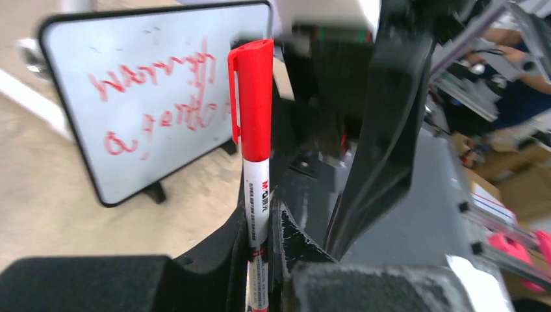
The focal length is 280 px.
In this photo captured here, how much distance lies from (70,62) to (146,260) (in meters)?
0.269

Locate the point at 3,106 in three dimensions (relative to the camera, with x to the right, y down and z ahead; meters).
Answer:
(-0.357, -0.067, 0.357)

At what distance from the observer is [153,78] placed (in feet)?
0.994

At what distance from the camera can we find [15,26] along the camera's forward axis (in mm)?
428

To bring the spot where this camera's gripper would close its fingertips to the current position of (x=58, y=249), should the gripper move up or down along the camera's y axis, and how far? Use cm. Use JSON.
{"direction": "down", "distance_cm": 7.6}

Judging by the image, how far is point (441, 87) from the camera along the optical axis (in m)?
1.205

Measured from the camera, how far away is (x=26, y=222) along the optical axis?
0.991 ft

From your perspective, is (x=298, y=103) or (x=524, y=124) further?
(x=524, y=124)

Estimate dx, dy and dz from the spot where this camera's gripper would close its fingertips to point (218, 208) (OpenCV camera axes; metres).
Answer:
(-0.084, 0.051, 0.271)

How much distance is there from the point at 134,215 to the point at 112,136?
11.7 cm

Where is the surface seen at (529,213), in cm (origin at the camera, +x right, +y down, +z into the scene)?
(181.9, 40.1, 201.1)

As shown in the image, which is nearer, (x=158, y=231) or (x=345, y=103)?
(x=345, y=103)

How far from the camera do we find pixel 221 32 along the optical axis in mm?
351

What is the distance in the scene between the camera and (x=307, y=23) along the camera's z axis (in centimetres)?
15.4

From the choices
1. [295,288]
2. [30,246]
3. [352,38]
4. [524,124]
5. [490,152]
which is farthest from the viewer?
[490,152]

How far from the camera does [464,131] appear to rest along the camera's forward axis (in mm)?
1408

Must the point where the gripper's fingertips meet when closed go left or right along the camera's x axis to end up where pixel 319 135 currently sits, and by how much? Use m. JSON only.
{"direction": "right", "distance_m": 0.037}

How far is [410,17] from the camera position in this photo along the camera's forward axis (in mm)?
141

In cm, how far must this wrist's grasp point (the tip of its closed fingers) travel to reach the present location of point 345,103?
7.9

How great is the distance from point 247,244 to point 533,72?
35.39 inches

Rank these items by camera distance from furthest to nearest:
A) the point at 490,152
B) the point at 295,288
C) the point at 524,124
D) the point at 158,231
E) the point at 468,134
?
1. the point at 490,152
2. the point at 468,134
3. the point at 524,124
4. the point at 158,231
5. the point at 295,288

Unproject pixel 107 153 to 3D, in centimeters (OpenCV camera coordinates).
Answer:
(-18.4, -0.5, 29.6)

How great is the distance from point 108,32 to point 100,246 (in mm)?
235

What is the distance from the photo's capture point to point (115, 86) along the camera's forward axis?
0.271m

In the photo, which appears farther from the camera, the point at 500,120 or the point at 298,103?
the point at 500,120

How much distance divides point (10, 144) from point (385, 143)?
0.429 m
